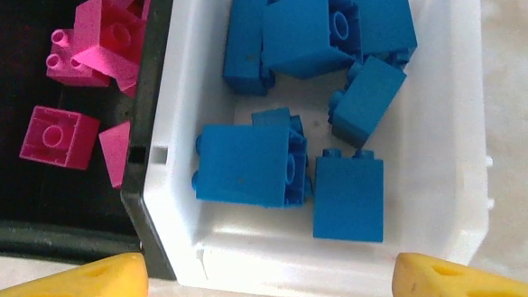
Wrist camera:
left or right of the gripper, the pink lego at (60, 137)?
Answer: left
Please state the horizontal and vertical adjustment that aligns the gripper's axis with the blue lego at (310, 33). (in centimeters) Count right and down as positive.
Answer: (2, -5)
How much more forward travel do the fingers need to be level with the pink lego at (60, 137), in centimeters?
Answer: 12
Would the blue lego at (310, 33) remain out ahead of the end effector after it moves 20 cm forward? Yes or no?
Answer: No.
